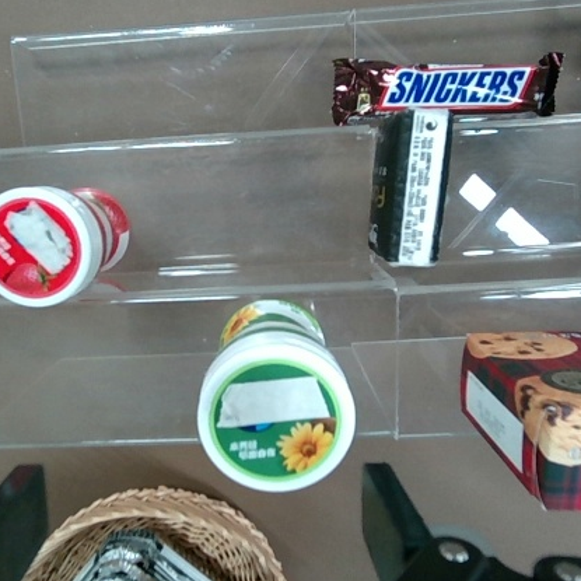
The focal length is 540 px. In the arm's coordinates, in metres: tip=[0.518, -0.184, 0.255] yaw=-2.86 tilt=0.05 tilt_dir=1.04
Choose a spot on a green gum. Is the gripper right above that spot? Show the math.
Green gum: at (275, 409)
Spot straight below the gripper: (216, 422)
Error right in the picture ~ 0.021 m
Error up in the picture ~ 0.005 m
Picture right, in the arm's axes = (cos(yaw), sin(yaw)) = (cos(-2.86), sin(-2.86)) = (-0.961, -0.278)
Picture up, in the arm's axes = (-sin(yaw), cos(yaw)) = (0.278, -0.961)
Move = error right * picture right + error up * picture up = 0.021 * (-0.961, -0.278) + 0.005 * (0.278, -0.961) = (-0.019, -0.011) m
Goal = tip + move = (0.518, -0.184) + (-0.019, -0.011) = (0.499, -0.195) m
Distance to move = sqrt((-0.019)**2 + (-0.011)**2) = 0.022 m
Lined up (within 0.02 m)? 0.022 >= 0.02, so no
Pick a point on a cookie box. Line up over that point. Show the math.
Cookie box: at (577, 415)
Spot straight below the gripper: (216, 422)
Error right in the picture ~ 0.123 m
Error up in the picture ~ 0.002 m
Picture right, in the arm's axes = (cos(yaw), sin(yaw)) = (cos(-2.86), sin(-2.86)) = (-0.961, -0.278)
Picture up, in the arm's axes = (-sin(yaw), cos(yaw)) = (0.278, -0.961)
Move = error right * picture right + error up * picture up = 0.123 * (-0.961, -0.278) + 0.002 * (0.278, -0.961) = (-0.118, -0.036) m
Goal = tip + move = (0.518, -0.184) + (-0.118, -0.036) = (0.400, -0.220) m
Distance to move = sqrt((-0.118)**2 + (-0.036)**2) = 0.123 m
Lined up already (within 0.02 m)? 0.123 >= 0.02, so no
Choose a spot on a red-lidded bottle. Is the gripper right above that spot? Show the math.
Red-lidded bottle: at (41, 245)
Spot straight below the gripper: (216, 422)
Error right in the picture ~ -0.081 m
Error up in the picture ~ 0.057 m
Picture right, in the arm's axes = (cos(yaw), sin(yaw)) = (cos(-2.86), sin(-2.86)) = (-0.961, -0.278)
Picture up, in the arm's axes = (-sin(yaw), cos(yaw)) = (0.278, -0.961)
Move = error right * picture right + error up * picture up = -0.081 * (-0.961, -0.278) + 0.057 * (0.278, -0.961) = (0.094, -0.032) m
Goal = tip + move = (0.518, -0.184) + (0.094, -0.032) = (0.612, -0.216) m
Distance to move = sqrt(0.094**2 + (-0.032)**2) = 0.099 m
Lined up (within 0.02 m)? 0.099 >= 0.02, so no
